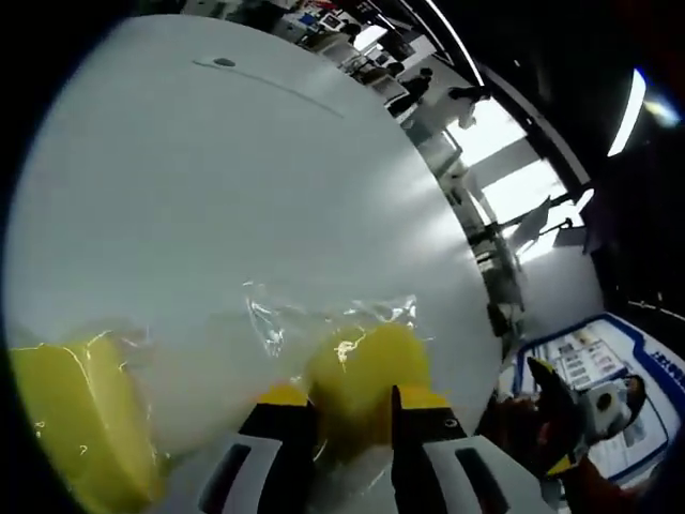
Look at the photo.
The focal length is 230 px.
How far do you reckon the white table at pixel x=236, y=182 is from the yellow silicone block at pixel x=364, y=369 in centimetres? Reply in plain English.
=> They're about 13.9cm apart.
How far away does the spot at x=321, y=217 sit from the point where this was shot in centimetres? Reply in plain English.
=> I'd estimate 17.4cm.
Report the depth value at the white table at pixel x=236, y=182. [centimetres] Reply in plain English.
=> Roughly 12.6cm.
